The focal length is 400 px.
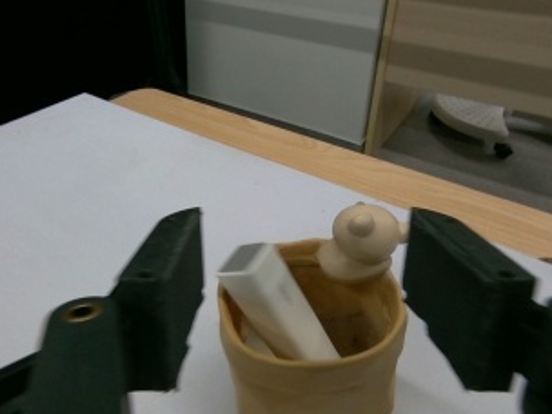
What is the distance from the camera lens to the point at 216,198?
33.5 centimetres

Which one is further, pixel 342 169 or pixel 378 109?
pixel 378 109

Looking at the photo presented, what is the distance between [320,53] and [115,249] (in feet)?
4.000

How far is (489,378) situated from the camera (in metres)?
0.077

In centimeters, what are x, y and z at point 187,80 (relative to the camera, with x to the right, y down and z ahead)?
(-38.0, -54.4, 169.9)

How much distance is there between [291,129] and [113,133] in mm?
1132

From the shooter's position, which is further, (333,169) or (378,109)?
(378,109)

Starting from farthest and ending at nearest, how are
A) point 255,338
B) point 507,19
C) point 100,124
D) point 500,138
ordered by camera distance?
point 500,138
point 507,19
point 100,124
point 255,338

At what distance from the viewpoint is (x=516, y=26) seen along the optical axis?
1.034 meters

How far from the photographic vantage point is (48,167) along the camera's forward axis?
37.0cm

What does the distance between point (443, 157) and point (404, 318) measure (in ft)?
4.962

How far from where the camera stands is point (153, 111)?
0.509m

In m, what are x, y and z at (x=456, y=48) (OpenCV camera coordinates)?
(0.517, -0.455, 1.135)

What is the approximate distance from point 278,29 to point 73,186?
3.943ft

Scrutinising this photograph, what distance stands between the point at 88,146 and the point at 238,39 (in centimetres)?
121.0

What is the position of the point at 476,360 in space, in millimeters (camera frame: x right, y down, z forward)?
(39, 30, 76)

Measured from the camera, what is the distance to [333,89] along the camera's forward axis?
1.385 m

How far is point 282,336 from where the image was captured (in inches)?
6.37

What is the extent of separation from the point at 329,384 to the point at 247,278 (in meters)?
0.048

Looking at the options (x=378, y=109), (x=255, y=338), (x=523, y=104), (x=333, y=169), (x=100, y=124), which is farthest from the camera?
(x=378, y=109)

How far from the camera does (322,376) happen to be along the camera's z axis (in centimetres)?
13.8

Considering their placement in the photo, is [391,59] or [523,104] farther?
[391,59]

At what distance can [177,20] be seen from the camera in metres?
1.512
